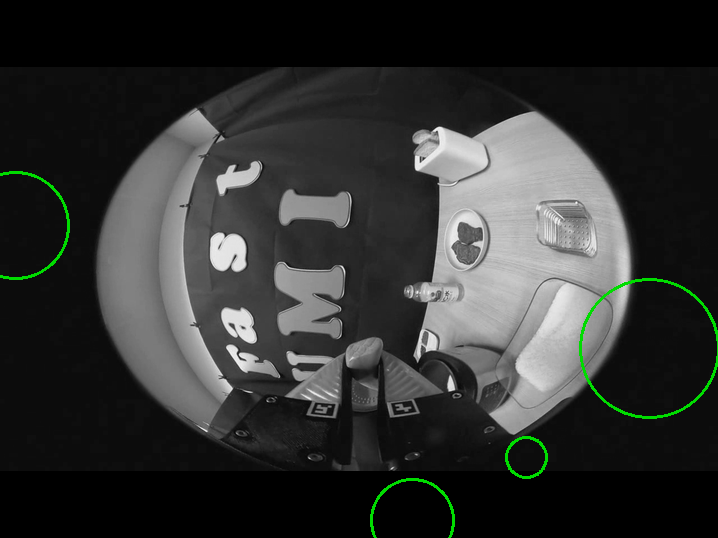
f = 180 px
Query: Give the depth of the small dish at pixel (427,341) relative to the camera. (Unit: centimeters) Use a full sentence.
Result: The z-distance from the camera to the small dish at pixel (427,341) is 69.8cm.
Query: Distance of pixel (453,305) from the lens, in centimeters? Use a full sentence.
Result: Relative to the camera, pixel (453,305) sits at a depth of 56.0cm.
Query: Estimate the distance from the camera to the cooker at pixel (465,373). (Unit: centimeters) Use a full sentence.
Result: The camera is separated from the cooker at pixel (465,373) by 22.3cm.
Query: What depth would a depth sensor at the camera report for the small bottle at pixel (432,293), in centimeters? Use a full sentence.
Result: The small bottle at pixel (432,293) has a depth from the camera of 48.7cm.
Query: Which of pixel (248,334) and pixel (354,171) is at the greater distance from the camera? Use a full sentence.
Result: Of pixel (248,334) and pixel (354,171), the one farther from the camera is pixel (248,334).
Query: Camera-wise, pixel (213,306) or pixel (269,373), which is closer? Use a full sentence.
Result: Measured from the camera, the closer of pixel (213,306) and pixel (269,373) is pixel (213,306).
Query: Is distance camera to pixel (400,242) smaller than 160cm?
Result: yes
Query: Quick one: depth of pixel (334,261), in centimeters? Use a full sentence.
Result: The range from the camera to pixel (334,261) is 70.9cm.
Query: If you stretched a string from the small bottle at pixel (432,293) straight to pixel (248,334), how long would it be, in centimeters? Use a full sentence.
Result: The small bottle at pixel (432,293) and pixel (248,334) are 88.4cm apart.
